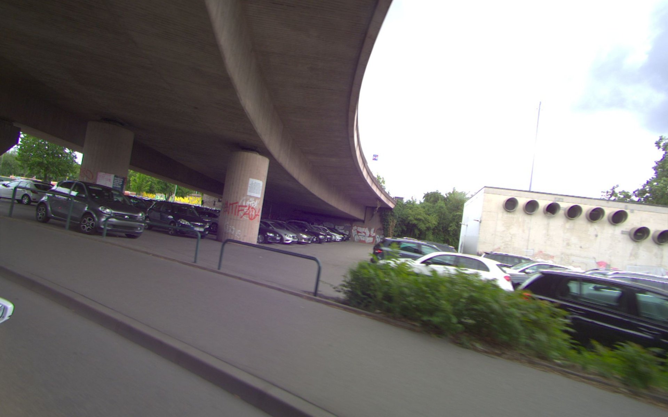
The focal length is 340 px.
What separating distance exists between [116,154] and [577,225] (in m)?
31.6

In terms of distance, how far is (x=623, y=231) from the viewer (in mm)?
26259

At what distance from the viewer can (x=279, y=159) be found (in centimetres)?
1973

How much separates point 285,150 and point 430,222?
33.6 meters

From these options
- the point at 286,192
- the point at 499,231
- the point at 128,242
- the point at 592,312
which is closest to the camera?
the point at 592,312

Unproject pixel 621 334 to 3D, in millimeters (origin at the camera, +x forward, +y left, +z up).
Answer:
(5200, -4340, -1702)

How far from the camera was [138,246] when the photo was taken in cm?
1016

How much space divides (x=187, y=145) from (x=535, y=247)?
26.6 m

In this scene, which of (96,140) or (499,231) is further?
(499,231)

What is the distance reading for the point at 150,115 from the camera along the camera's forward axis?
15349 millimetres

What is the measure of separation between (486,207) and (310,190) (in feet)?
48.3

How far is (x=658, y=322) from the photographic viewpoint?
5.10m

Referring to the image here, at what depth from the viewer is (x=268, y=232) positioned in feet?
71.2

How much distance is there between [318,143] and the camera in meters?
22.2

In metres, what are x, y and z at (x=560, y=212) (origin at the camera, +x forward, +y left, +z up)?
(27.22, -17.84, 0.44)

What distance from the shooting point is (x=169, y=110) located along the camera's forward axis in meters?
14.0

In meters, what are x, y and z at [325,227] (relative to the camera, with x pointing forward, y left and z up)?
(42.61, 1.23, -1.14)

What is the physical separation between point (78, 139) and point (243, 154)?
55.9 ft

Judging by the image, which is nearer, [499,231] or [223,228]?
[223,228]

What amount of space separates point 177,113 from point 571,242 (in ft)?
94.4

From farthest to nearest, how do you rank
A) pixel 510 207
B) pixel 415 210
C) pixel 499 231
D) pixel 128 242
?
pixel 415 210
pixel 510 207
pixel 499 231
pixel 128 242

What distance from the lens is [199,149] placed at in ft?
67.1

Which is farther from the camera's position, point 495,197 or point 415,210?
point 415,210
